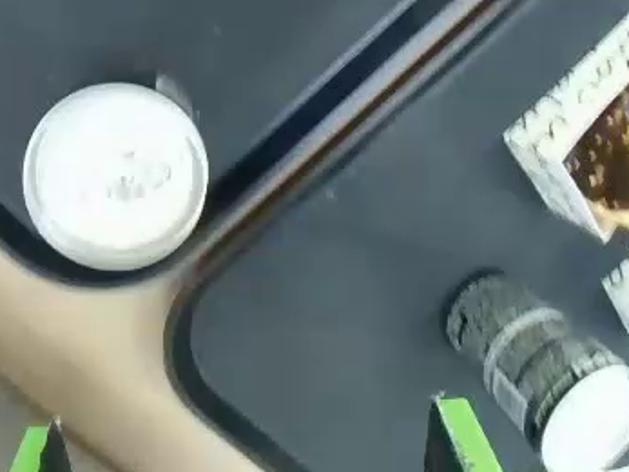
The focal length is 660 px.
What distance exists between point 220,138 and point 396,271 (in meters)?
0.111

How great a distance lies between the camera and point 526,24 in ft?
0.986

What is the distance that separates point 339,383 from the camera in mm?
346

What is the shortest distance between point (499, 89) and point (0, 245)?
0.249 m

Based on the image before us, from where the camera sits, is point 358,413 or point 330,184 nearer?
point 330,184

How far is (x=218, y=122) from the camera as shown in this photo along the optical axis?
28.7 centimetres

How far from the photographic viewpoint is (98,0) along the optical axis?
0.846 ft

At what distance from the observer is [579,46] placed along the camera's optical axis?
0.310 meters

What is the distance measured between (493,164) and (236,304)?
0.146m

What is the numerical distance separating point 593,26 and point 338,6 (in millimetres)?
137

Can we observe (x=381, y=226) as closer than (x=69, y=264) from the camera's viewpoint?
No

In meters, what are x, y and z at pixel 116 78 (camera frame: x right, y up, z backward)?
(-0.085, 0.069, -0.271)

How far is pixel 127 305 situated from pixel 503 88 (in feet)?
0.695

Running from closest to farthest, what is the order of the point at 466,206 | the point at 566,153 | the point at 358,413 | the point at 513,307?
1. the point at 566,153
2. the point at 513,307
3. the point at 466,206
4. the point at 358,413

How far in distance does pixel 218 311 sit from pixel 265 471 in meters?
0.107

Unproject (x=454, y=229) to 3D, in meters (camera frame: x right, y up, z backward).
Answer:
(0.071, 0.003, -0.329)

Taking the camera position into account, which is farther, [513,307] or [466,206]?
[466,206]

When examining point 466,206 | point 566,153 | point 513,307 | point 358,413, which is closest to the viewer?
point 566,153

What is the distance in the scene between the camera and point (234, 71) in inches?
11.06

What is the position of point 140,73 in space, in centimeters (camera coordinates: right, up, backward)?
(-7.4, 7.1, -27.2)

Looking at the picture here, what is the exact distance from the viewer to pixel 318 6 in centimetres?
27.9

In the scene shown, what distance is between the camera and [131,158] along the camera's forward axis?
168mm

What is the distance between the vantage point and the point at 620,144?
0.893 feet
